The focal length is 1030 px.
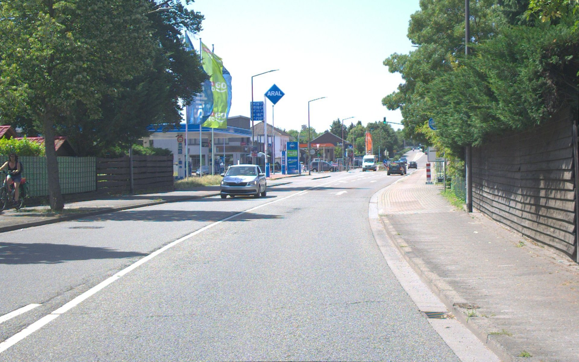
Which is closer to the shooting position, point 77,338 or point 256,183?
point 77,338

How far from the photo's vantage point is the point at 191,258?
15.9 metres

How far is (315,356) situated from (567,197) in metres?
7.82

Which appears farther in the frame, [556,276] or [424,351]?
[556,276]

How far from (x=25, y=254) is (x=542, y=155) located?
8.55 metres

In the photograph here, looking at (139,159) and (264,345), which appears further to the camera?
(139,159)

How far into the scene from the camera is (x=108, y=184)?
44367 millimetres

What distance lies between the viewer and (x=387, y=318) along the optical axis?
10027mm

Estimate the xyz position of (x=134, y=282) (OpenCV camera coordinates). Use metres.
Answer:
(-1.87, 1.28, 12.62)

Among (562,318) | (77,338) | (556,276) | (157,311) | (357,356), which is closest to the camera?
(357,356)

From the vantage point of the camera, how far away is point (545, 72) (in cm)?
1361

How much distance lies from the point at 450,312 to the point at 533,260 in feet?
14.0

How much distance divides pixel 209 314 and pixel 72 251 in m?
7.35

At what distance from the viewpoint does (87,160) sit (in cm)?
4141

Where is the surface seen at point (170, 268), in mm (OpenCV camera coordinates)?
(-1616, 1253, 14316)

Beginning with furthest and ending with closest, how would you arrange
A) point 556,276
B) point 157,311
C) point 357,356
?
point 556,276 > point 157,311 > point 357,356

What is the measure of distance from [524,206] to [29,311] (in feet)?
38.1

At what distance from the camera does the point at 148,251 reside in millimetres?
16928

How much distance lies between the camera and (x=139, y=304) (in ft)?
35.2

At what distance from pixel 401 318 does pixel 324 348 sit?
72.3 inches

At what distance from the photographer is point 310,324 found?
31.3 feet

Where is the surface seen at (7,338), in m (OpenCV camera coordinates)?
(-2.31, 1.32, 8.54)

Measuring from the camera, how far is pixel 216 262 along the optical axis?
15309 mm
